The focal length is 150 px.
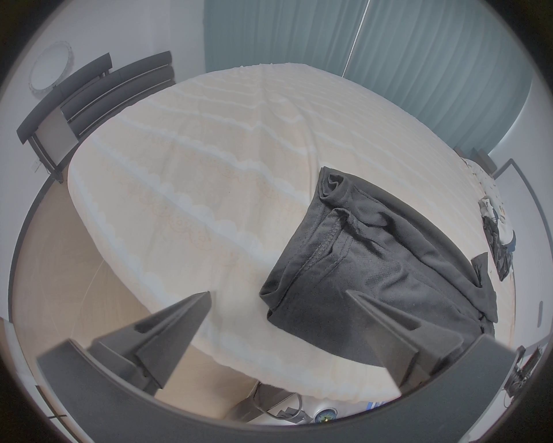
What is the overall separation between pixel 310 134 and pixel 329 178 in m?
0.104

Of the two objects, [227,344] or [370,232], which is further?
[370,232]

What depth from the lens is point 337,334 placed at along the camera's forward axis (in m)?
0.098

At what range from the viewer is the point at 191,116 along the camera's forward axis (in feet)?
0.708

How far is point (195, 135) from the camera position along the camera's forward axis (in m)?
0.187

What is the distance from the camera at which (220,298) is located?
10.3 cm

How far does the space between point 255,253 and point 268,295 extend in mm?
36

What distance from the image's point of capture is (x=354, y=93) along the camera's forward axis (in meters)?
0.484

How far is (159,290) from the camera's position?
9.7 centimetres

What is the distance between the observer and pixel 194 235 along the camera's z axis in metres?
0.123

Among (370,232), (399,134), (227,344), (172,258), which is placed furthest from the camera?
(399,134)

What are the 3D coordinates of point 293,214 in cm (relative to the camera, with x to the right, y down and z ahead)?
(1.7, -0.8, 14.8)

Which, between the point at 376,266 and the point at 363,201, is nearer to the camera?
the point at 376,266

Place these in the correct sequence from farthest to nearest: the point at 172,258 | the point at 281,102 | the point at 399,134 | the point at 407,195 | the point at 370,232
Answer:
the point at 399,134 → the point at 281,102 → the point at 407,195 → the point at 370,232 → the point at 172,258

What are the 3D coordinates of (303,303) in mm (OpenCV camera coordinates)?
(21, 63, 106)

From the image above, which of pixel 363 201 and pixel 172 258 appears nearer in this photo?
pixel 172 258

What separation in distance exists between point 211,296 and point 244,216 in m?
0.075

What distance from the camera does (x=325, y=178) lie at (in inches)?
6.28

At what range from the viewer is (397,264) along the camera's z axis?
0.404 feet

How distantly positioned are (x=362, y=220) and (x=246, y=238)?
0.385ft

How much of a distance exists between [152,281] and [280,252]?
4.52 inches

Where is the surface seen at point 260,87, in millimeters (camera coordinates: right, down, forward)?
(-39, -342, 299)

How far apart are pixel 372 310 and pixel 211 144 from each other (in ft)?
0.779
